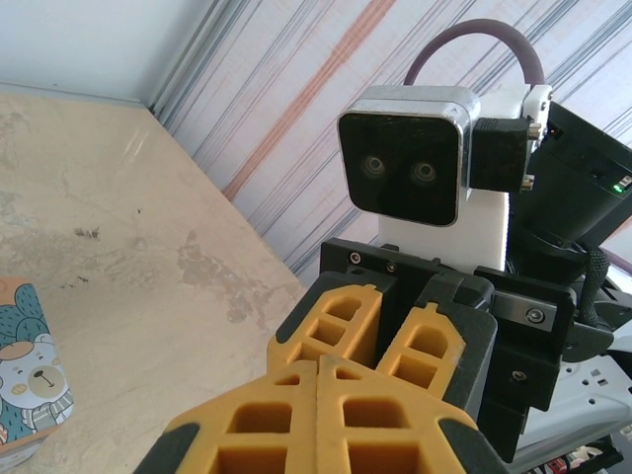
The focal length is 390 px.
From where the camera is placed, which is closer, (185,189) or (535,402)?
(535,402)

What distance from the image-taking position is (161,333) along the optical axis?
18.13 inches

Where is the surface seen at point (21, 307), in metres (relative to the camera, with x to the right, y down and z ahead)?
(-0.230, 0.056, 0.302)

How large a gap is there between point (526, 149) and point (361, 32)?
2.248 feet

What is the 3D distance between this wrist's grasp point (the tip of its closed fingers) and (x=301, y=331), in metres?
0.033

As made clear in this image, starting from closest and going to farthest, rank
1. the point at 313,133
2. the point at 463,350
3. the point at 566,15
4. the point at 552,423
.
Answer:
the point at 463,350
the point at 552,423
the point at 566,15
the point at 313,133

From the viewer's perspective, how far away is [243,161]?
0.839m

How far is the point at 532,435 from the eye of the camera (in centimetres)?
39.4

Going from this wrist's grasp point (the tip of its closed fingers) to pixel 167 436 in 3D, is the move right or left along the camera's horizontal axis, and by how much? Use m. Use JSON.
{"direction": "left", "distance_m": 0.025}

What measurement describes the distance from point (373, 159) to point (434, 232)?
0.148 ft

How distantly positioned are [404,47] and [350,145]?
648mm

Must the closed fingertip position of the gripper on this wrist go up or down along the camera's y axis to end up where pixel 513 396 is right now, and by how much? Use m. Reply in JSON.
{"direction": "down", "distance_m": 0.024}

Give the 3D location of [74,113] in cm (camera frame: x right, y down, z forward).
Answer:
(-39.6, -20.6, 63.7)

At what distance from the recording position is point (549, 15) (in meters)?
0.600

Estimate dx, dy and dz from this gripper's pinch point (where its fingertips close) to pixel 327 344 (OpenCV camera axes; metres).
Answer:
(0.003, -0.001, 0.028)

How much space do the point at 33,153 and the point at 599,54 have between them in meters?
0.838

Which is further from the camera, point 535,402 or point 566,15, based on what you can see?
point 566,15

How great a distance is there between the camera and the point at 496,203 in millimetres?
138

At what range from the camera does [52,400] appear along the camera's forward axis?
27.4 cm

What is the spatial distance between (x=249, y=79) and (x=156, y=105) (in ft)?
0.817

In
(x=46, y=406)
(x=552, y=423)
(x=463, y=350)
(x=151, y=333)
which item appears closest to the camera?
(x=463, y=350)

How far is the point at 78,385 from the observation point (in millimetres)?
361

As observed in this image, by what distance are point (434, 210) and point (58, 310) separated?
413 millimetres

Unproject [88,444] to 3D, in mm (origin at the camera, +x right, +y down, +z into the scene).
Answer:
(-196, 181, 334)

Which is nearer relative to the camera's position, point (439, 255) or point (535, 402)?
point (535, 402)

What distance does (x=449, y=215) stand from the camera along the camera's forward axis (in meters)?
0.130

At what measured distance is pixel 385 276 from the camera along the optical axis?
15.0 centimetres
